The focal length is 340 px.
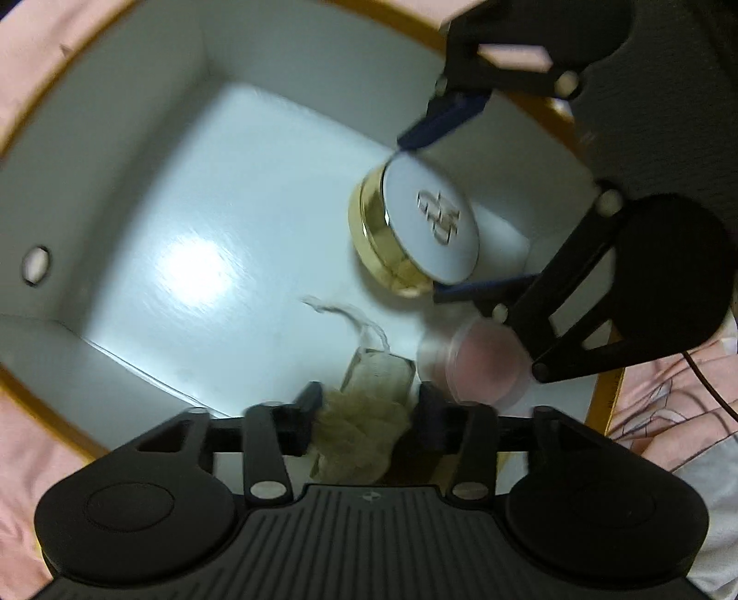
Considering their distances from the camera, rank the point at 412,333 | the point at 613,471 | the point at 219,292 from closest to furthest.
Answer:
the point at 613,471
the point at 219,292
the point at 412,333

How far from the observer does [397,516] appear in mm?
53

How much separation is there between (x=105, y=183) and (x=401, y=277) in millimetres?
168

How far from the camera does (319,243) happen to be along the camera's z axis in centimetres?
18.2

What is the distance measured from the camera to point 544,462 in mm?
65

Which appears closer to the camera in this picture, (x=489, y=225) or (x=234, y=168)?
(x=234, y=168)

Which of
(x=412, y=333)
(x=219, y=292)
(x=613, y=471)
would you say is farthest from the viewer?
(x=412, y=333)

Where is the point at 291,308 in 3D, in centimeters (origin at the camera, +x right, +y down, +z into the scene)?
(-4.1, 0.1, 17.4)

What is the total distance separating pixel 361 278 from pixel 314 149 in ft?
0.268

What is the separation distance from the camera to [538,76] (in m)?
0.080

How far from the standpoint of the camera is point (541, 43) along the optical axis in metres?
0.073

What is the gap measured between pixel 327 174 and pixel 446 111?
0.086 meters

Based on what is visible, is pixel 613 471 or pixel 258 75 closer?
pixel 613 471

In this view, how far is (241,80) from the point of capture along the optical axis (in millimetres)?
176

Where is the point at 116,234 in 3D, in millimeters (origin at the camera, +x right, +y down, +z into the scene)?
(-140, -39, 149)

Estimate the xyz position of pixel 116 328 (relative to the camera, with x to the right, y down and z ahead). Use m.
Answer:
(-0.134, 0.012, 0.145)

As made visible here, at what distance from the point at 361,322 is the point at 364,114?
0.130 metres

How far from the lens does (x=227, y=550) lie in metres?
0.040

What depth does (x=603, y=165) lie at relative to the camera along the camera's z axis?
7.1 centimetres

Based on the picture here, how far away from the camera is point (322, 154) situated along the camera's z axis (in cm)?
18.7

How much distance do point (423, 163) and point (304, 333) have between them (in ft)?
0.345

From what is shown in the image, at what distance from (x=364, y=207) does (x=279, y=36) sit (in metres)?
0.117
